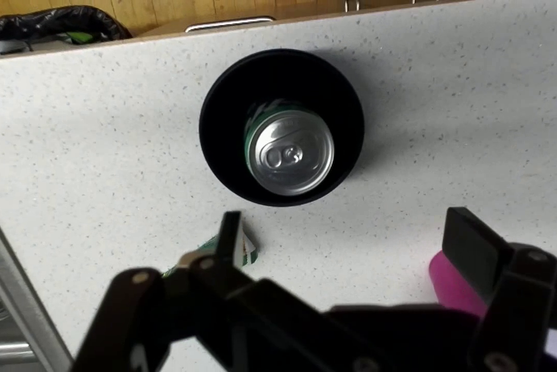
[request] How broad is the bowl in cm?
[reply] My estimate is 12.5 centimetres.
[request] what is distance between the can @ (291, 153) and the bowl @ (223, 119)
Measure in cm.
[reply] ~8.1 centimetres
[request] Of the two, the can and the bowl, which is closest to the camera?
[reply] The can is nearer the lens.
